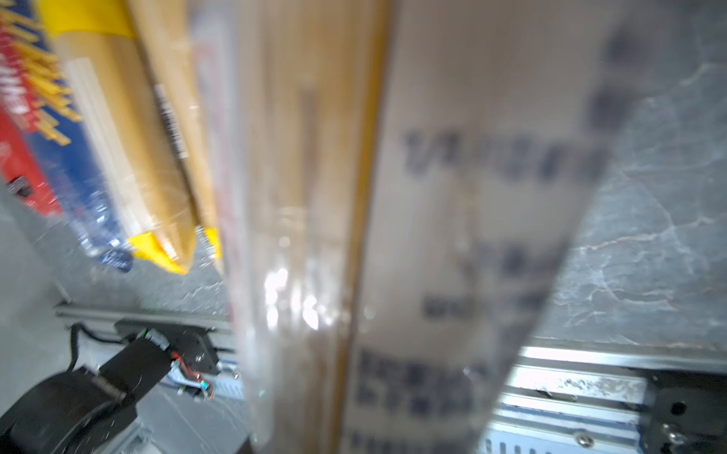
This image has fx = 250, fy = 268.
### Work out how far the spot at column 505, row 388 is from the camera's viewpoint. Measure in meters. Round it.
0.20m from the camera.

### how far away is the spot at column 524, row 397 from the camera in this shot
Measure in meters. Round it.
About 0.20m from the camera.

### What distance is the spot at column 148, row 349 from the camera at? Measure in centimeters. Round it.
34cm, roughly.

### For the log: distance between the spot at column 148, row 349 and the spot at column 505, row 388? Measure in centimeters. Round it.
The distance is about 41cm.

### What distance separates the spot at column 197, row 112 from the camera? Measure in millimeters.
I'd estimate 138mm.

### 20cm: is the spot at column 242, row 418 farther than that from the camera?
yes

